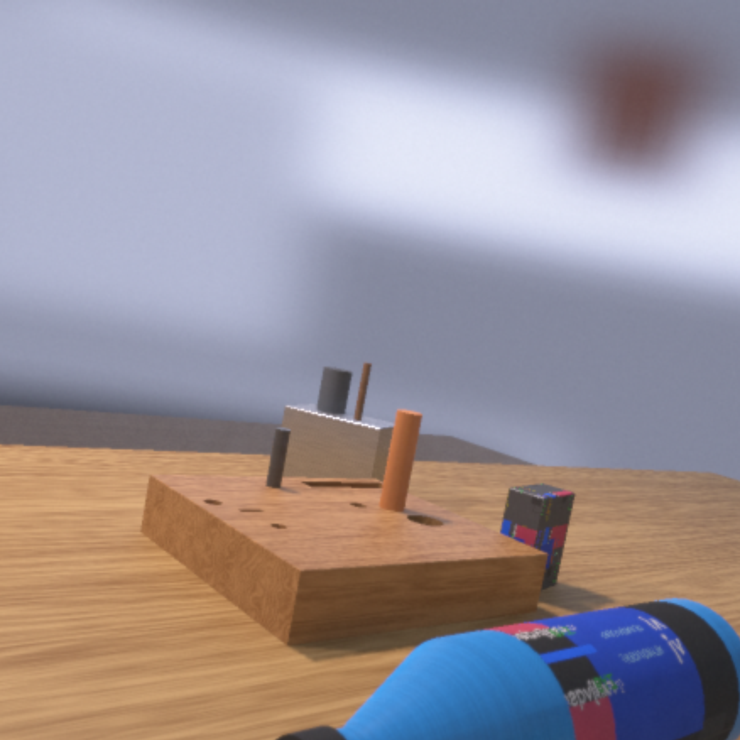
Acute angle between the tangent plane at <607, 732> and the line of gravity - 19 degrees
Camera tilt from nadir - 86 degrees
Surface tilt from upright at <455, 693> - 57 degrees
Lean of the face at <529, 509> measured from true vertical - 0 degrees
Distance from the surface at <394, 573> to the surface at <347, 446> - 310mm
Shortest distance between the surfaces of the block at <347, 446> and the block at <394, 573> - 72mm
